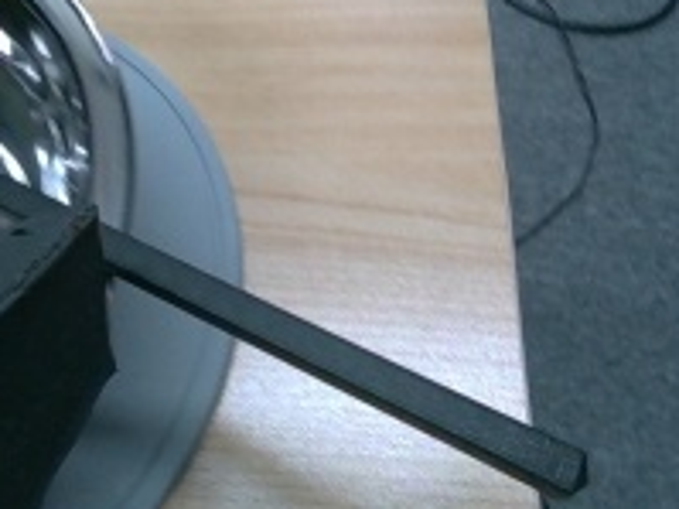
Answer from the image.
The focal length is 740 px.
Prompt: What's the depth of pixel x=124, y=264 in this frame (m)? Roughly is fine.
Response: 0.10m or so.

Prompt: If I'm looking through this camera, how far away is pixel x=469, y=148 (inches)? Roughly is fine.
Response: Looks like 7in.

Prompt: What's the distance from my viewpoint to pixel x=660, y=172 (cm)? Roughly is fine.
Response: 92cm.

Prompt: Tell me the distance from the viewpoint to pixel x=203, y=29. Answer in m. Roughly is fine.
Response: It's about 0.19m away.

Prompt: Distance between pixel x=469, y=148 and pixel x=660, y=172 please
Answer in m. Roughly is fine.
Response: I get 0.83m.

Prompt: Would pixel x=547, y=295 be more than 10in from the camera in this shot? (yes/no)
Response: yes

